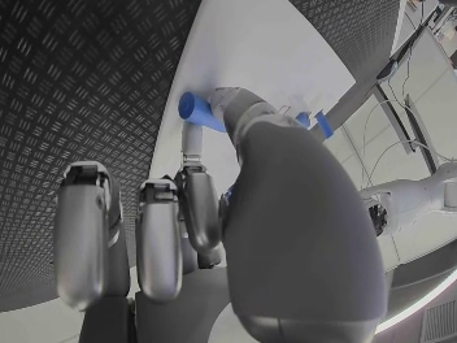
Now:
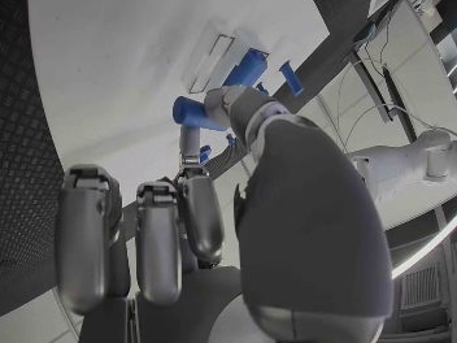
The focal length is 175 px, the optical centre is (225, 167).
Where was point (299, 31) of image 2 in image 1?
[331, 86]
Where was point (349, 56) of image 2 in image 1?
[373, 89]
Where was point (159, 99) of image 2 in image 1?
[227, 144]
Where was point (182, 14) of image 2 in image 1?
[259, 91]
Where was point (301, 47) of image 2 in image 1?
[332, 96]
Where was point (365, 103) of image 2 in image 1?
[388, 135]
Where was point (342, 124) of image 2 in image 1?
[367, 156]
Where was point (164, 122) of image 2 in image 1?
[224, 159]
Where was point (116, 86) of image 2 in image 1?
[205, 135]
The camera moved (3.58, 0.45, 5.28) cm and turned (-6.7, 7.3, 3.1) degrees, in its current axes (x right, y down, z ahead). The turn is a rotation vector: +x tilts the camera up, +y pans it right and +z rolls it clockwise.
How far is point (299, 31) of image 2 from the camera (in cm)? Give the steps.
Same point in image 1: (331, 86)
Lens distortion: too large to triangulate
Estimated depth: about 20.2 cm
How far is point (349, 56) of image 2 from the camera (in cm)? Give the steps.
Same point in image 1: (373, 89)
Lens distortion: too large to triangulate
Estimated depth: about 68.9 cm
